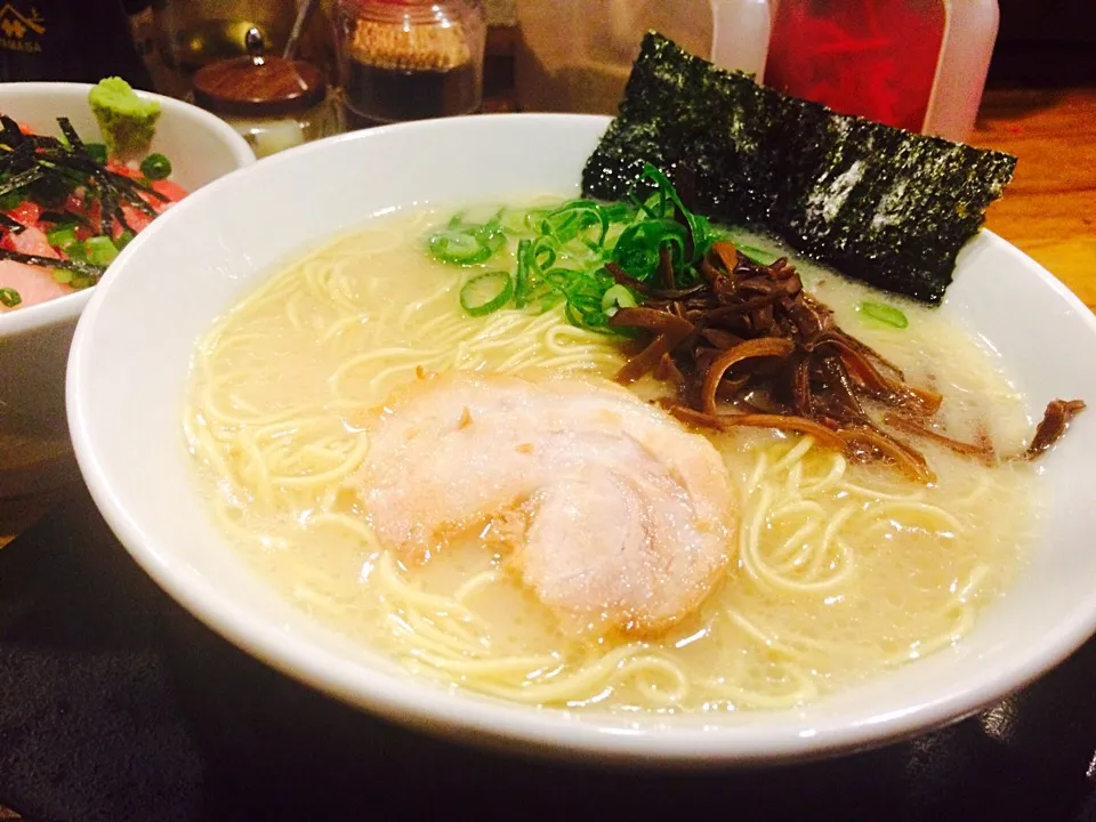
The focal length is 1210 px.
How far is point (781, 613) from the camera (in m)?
0.20
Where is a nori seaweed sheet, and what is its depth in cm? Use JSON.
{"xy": [802, 169], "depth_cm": 27.3}
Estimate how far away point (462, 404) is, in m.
0.22
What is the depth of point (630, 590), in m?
0.19
